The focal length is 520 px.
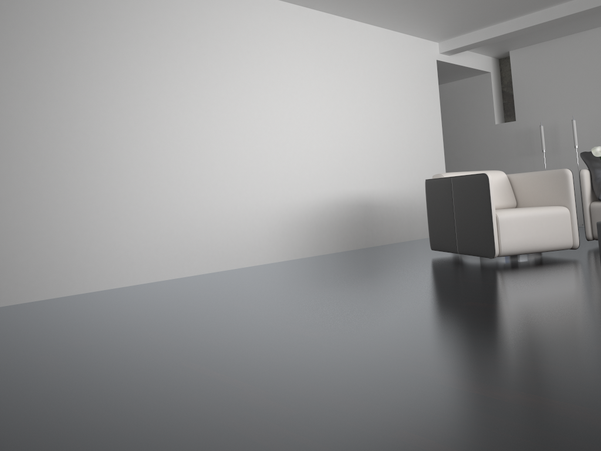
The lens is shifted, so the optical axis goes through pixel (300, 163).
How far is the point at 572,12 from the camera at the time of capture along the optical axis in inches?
219

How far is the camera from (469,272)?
11.2 feet

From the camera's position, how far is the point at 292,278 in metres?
3.68

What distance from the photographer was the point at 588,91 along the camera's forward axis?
21.9 ft

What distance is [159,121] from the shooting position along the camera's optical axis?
161 inches

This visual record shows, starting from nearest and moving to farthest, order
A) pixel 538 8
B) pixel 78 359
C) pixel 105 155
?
pixel 78 359 → pixel 105 155 → pixel 538 8

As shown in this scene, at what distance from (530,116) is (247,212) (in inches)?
184

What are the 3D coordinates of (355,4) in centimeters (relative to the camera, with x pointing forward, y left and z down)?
(528, -57, -162)

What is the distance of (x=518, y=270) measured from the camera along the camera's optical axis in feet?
11.1

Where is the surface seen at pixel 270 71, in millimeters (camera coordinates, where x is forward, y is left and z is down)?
(4873, 285, -862)

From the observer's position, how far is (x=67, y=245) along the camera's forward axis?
354cm

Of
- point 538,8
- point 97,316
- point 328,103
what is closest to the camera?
point 97,316

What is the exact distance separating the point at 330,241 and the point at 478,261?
5.30 feet

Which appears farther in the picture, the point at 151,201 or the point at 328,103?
the point at 328,103

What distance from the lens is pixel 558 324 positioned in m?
2.02

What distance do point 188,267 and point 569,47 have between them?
5.72 metres

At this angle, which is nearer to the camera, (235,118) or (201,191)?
(201,191)

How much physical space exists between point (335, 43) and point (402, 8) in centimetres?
80

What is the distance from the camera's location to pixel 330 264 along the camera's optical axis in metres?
4.30

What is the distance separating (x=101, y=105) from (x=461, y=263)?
9.57ft

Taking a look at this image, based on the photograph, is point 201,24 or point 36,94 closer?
point 36,94

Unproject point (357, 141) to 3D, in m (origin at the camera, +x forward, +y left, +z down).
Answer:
(5.59, -0.62, -0.23)

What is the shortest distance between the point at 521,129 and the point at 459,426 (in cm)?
681
